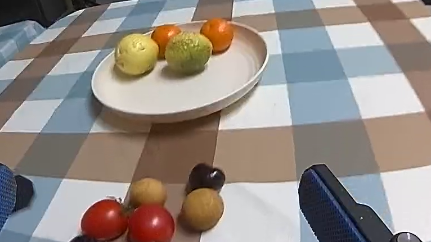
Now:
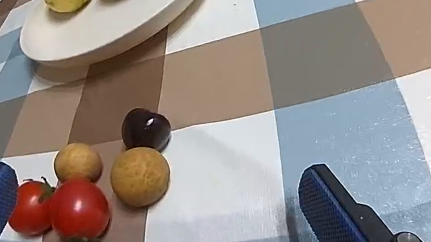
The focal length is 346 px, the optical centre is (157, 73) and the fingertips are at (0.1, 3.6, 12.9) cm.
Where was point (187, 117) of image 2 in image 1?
[235, 176]
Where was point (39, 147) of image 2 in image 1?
[103, 176]
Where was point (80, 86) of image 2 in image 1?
[143, 137]
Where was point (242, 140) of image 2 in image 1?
[273, 198]
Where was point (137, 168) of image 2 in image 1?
[207, 201]
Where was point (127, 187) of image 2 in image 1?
[198, 213]
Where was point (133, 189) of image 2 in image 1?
[202, 215]
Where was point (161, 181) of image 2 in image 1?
[219, 213]
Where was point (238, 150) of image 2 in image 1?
[270, 204]
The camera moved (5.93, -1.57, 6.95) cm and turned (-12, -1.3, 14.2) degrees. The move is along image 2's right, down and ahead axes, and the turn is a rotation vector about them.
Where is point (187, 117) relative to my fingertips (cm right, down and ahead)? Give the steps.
Match in image 1: (235, 176)
Lens distortion: too large to triangulate
Estimated depth ≈ 18.8 cm
Right of the camera = (x − centre x) × depth ÷ focal length = (187 − 157) × 18.8 ÷ 346 = 1.6 cm
Down from the camera = (y − centre y) × depth ÷ focal length = (117 − 73) × 18.8 ÷ 346 = 2.4 cm
From the fingertips = (right, down, depth) − fingertips = (1.6, 2.4, 18.8) − (0.1, 3.6, 12.9) = (1.5, -1.2, 5.9) cm
Would closing now pinch that exact spot? no
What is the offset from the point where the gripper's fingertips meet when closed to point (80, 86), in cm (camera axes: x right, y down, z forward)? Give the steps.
Match in image 1: (143, 137)
Lens distortion: small
Corrected for the turn = (143, 137) rotated by (12, 1.3, -14.2) degrees = (158, 65)
Disparity in x = 158 − 80 = 78 px
Pixels from centre = 158 − 157 = 1 px
Depth = (focal length × move right − pixels from centre × move ahead) ÷ disparity = (346 × 5.93 − 1 × 6.95) ÷ 78 = (2051.78 − 6.95) ÷ 78 = 2044.83 ÷ 78 = 26.2 cm
Right of the camera = (x − centre x) × depth ÷ focal length = (80 − 157) × 26.2 ÷ 346 = -5.8 cm
Down from the camera = (y − centre y) × depth ÷ focal length = (86 − 73) × 26.2 ÷ 346 = 1.0 cm
From the fingertips = (right, down, depth) − fingertips = (-5.8, 1.0, 26.2) − (0.1, 3.6, 12.9) = (-5.9, -2.6, 13.3) cm
Would closing now pinch that exact spot? no
